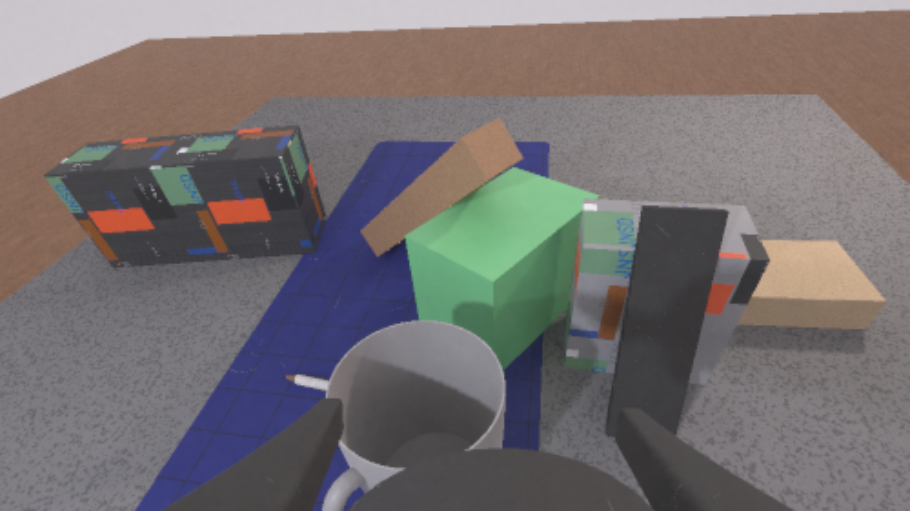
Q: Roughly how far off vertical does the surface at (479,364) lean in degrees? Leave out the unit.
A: 1
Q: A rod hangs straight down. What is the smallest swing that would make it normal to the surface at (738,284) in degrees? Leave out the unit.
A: 90
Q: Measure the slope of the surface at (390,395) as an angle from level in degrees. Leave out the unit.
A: 87
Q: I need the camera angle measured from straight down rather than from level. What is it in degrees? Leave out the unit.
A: 53
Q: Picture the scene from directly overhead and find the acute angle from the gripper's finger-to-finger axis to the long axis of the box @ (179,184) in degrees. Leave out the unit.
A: 2
